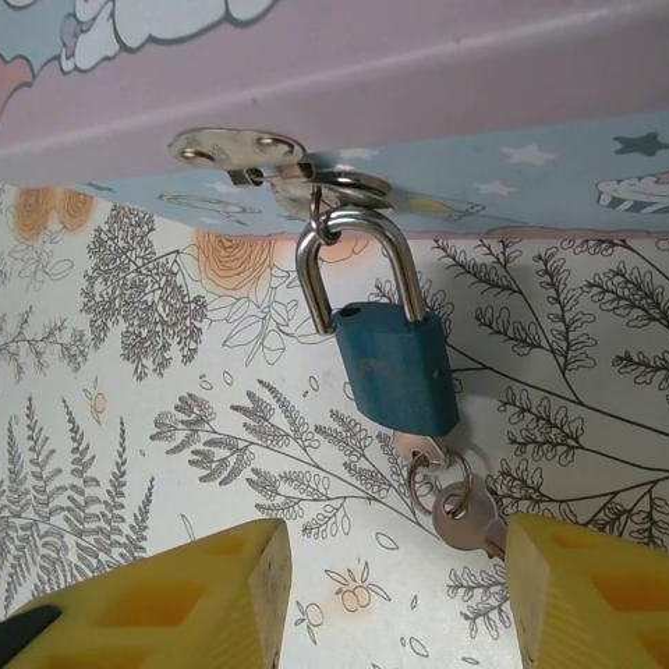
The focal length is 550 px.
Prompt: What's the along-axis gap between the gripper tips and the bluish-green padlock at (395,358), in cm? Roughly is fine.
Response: about 2 centimetres

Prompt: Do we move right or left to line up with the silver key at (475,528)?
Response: right

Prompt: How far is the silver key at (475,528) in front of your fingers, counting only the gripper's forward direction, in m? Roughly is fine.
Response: about 0.02 metres

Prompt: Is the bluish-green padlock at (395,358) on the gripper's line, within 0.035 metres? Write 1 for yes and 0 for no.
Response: 1

